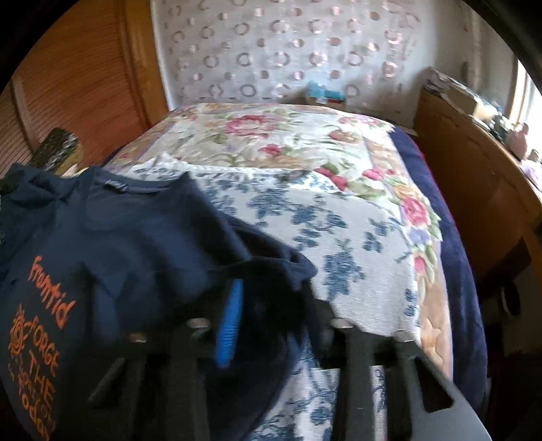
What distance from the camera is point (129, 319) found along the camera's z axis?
10.7 centimetres

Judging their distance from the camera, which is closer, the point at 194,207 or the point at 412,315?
the point at 412,315

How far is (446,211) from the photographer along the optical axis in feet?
1.554

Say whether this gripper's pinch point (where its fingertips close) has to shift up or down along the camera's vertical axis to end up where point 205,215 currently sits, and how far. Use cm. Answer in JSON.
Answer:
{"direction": "up", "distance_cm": 4.9}

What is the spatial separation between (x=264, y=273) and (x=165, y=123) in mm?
1131

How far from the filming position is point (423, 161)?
0.651m

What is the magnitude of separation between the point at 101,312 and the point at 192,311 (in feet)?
0.231

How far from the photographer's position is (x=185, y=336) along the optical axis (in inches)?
2.43

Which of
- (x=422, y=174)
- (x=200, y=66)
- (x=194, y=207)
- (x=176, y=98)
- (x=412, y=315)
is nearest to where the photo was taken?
(x=412, y=315)

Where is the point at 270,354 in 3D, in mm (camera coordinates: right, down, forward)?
(0, 63, 96)

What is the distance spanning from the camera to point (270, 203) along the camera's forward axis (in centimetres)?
17.7

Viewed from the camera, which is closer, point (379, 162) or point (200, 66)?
point (379, 162)

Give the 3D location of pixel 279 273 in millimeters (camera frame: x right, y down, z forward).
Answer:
(5, 23, 114)

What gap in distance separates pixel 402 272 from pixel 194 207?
0.170 metres

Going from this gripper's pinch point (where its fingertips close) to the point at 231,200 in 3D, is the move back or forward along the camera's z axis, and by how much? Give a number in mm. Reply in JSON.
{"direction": "forward", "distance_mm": 51}

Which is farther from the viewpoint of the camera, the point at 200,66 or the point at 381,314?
the point at 200,66

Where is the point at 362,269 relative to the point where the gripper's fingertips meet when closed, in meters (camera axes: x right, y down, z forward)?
(0.063, -0.010, 0.005)

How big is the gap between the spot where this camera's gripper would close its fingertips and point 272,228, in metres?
0.049

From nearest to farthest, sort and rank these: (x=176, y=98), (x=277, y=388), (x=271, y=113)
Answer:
(x=277, y=388) < (x=271, y=113) < (x=176, y=98)

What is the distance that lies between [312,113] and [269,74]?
889 millimetres

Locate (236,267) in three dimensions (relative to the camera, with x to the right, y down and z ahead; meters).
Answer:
(-0.020, 0.022, 0.125)

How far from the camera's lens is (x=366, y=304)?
0.386ft

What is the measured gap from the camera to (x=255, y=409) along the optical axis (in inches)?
3.04

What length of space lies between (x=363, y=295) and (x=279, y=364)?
0.069m

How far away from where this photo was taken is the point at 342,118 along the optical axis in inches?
35.23

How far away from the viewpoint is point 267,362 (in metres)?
0.093

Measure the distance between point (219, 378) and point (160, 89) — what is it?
92.41 inches
